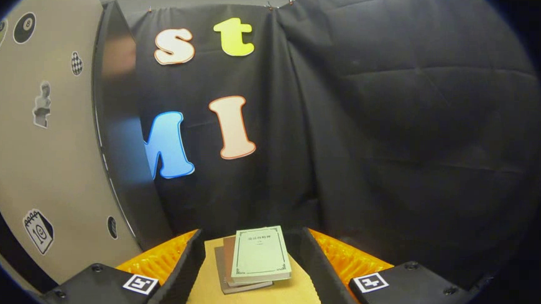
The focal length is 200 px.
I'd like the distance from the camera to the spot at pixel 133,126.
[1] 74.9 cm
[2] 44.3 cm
2
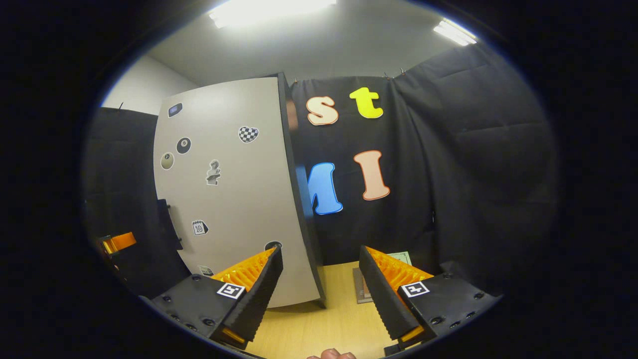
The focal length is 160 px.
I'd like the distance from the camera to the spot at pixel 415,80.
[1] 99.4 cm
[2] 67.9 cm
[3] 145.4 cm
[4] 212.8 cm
2
